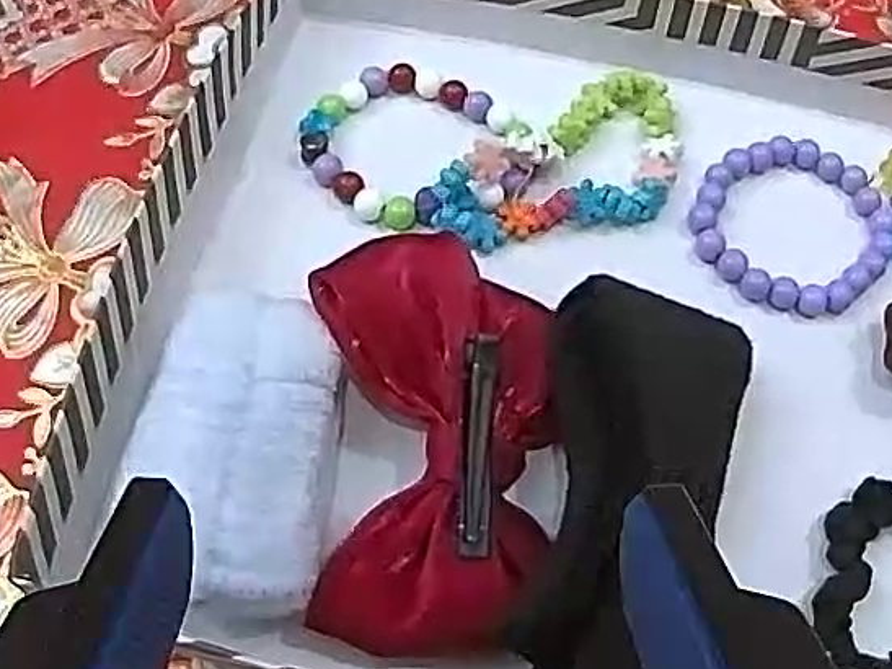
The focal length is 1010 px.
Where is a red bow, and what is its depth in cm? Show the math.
Pixel: (410, 310)
Opposite edges: (429, 652), (431, 234)
Size in the image = √((431 − 429)² + (652 − 234)²) = 418 px
Real size ≈ 10.6 cm
Distance from the camera = focal length × real size / size in the image = 1010 × 10.6 / 418 = 25.6 cm
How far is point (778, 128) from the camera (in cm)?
32.6
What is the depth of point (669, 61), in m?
0.330
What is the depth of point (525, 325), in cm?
25.7
